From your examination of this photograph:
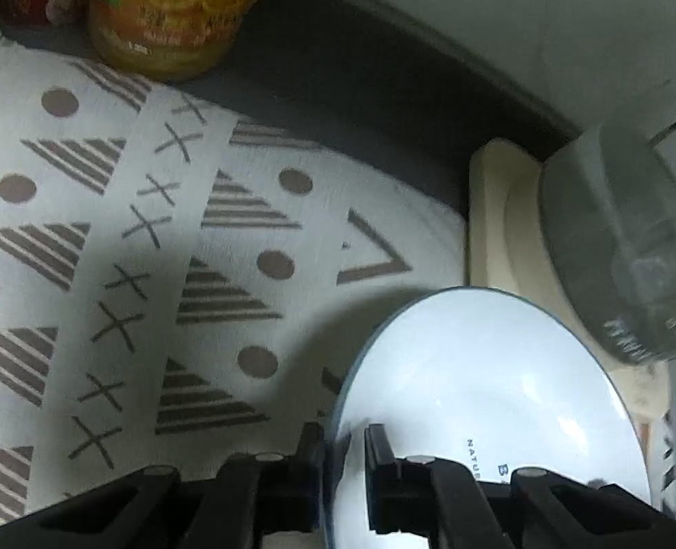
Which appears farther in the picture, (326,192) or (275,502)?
(326,192)

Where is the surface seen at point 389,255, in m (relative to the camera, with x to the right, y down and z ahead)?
(0.026, -0.010, 0.264)

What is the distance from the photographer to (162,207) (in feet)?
0.702

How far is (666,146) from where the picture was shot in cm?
20.2

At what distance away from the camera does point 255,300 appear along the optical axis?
221 millimetres

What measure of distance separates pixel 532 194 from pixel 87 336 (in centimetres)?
24.2

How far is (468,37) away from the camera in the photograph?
0.986 feet

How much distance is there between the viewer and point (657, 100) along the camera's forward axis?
215 mm

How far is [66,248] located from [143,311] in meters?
0.042

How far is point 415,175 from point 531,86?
0.128 metres

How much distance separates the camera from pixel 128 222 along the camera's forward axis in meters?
0.203

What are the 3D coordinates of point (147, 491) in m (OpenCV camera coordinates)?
(-0.035, 0.039, 0.082)

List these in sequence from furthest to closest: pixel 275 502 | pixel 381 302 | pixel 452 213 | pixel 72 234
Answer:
1. pixel 452 213
2. pixel 381 302
3. pixel 72 234
4. pixel 275 502

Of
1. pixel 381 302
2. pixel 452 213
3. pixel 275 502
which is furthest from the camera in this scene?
pixel 452 213

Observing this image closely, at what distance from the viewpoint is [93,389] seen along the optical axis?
17.4 cm

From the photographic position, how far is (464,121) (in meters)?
0.320

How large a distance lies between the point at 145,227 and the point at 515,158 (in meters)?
0.239

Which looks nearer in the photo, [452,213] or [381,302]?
[381,302]

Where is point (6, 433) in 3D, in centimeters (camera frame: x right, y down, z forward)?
(-12.1, 5.5, 15.0)

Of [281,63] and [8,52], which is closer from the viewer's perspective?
[8,52]

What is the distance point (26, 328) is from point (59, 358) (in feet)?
0.058

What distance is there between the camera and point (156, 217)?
0.692ft

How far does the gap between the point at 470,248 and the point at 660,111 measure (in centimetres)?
13.5
